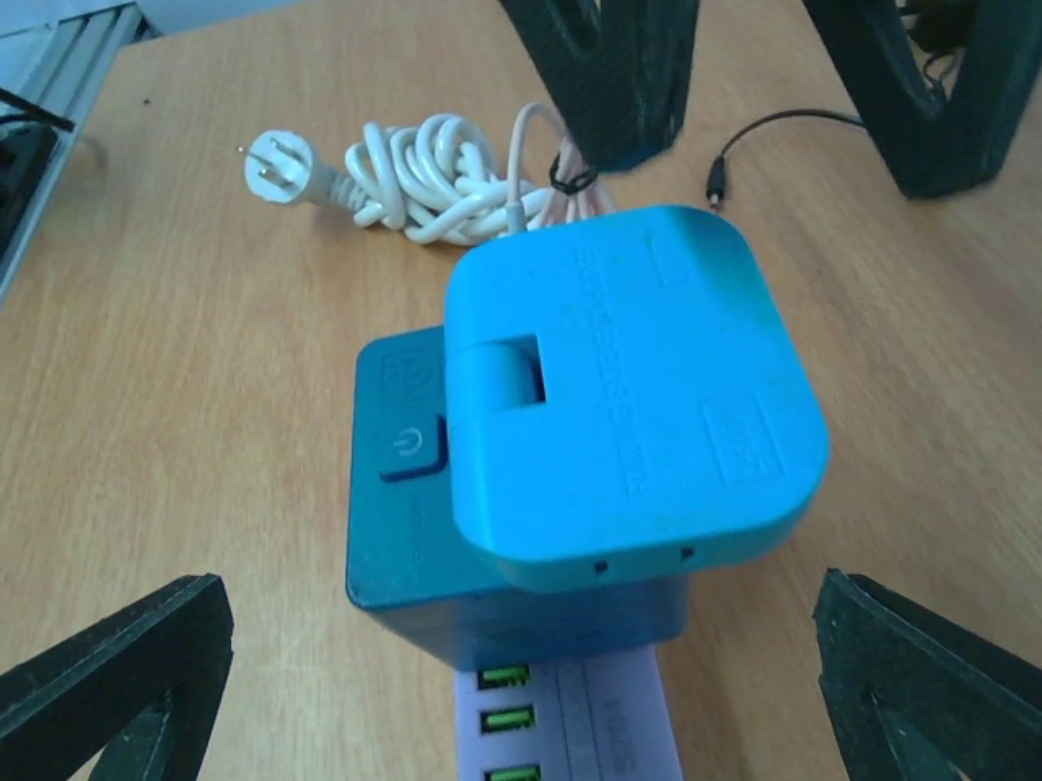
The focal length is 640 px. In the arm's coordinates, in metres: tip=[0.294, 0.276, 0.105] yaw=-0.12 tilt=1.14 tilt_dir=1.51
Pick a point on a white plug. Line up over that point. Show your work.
White plug: pixel (284, 170)
Spot straight below the gripper: (520, 612)
Offset right in the image ~ -0.117 m
Offset up in the image ~ 0.227 m
Image right, in the arm's axes = (cos(yaw), sin(yaw)) = (cos(-0.12), sin(-0.12)) = (0.993, -0.120)
Image up, in the arm's axes = (-sin(yaw), cos(yaw)) = (0.120, 0.993)
Move = offset right * image right + offset up * image up = -0.117 * (0.993, -0.120) + 0.227 * (0.120, 0.993) = (-0.089, 0.239) m
New position = tip + move = (0.294, 0.276) + (-0.089, 0.239) = (0.205, 0.515) m
Distance to move = sqrt((-0.089)**2 + 0.239**2) = 0.255 m
Lined up before the move (within 0.02 m)? 0.255 >= 0.02, so no
